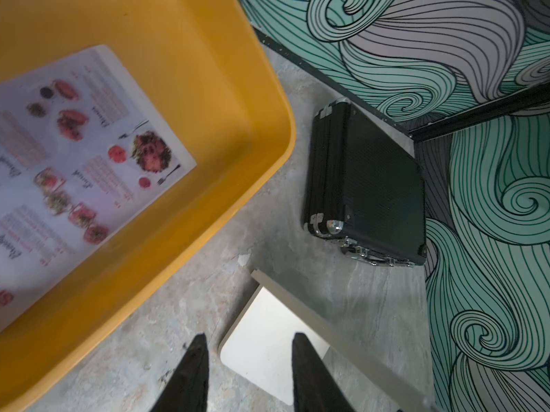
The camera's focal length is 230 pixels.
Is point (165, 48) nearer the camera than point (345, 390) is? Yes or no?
Yes
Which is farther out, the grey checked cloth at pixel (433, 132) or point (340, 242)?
I'd need a view that shows the grey checked cloth, and this one doesn't.
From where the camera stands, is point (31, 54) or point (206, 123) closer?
Point (31, 54)
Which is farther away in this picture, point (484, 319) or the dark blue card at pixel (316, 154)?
I can't spot any dark blue card.
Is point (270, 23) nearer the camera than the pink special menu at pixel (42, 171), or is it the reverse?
The pink special menu at pixel (42, 171)
